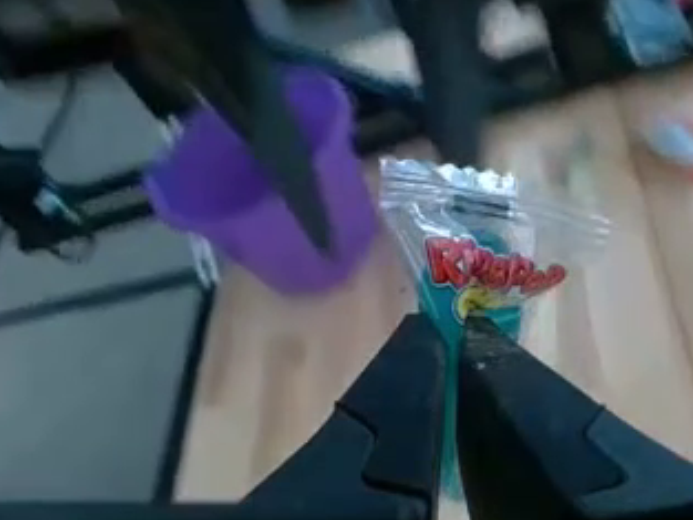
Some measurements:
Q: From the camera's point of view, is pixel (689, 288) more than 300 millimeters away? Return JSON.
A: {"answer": true}
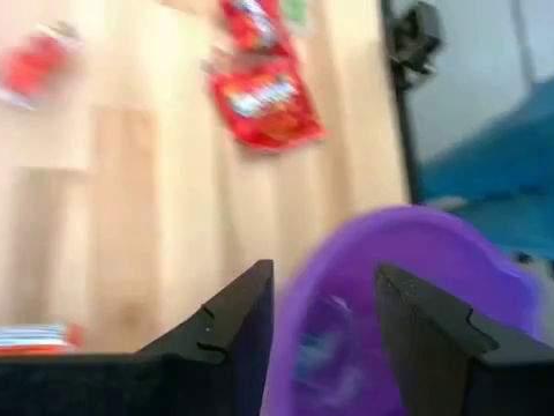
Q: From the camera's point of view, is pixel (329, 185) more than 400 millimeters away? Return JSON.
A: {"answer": false}
